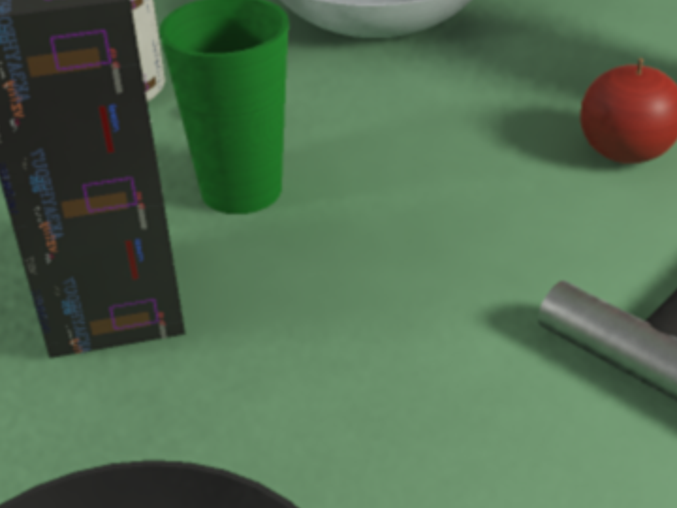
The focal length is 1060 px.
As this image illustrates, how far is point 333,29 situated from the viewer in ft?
2.530

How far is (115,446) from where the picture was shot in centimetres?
50.2

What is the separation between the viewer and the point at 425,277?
0.588m

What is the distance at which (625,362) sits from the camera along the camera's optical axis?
1.689 feet

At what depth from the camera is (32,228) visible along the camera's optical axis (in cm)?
49.4

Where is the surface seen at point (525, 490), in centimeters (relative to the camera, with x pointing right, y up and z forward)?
(8.3, -10.5, 47.7)

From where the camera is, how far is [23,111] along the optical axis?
0.455m

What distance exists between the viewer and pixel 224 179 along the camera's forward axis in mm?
617

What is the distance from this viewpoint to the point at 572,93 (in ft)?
2.398

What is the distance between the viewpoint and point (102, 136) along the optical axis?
47.2cm
